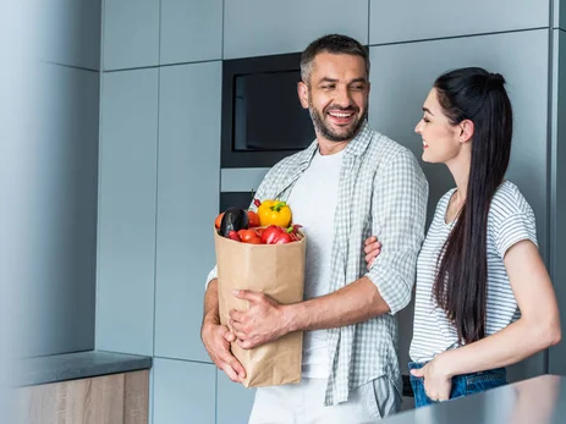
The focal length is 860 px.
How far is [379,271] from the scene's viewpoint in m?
1.99

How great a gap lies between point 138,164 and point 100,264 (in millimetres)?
435

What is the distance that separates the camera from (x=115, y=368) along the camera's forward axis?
10.2 feet

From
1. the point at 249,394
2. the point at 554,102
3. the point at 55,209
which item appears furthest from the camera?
the point at 249,394

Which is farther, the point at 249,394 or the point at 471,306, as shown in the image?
the point at 249,394

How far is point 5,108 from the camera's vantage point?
209mm

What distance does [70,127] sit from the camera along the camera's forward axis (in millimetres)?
3284

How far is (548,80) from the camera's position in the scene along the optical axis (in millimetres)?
2342

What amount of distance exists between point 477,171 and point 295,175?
0.57 meters

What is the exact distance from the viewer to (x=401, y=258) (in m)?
2.02

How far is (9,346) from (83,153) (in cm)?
326

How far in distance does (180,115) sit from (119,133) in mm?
322

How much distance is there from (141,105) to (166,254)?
23.2 inches

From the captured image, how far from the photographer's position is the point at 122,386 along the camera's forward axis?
3148 mm

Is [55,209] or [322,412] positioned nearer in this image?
[55,209]

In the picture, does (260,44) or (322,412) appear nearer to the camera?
(322,412)

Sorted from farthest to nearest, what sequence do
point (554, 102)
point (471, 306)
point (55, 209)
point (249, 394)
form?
point (249, 394), point (554, 102), point (471, 306), point (55, 209)

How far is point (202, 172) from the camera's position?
3.13 m

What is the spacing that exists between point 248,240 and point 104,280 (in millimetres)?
1617

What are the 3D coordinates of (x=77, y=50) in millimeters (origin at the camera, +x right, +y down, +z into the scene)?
(-797, -626, 3342)

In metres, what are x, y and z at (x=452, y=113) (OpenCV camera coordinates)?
(0.37, -0.21, 1.86)

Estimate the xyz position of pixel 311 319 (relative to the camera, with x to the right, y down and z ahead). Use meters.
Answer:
(0.06, 0.24, 1.94)

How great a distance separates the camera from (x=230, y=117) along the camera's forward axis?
3.04 metres
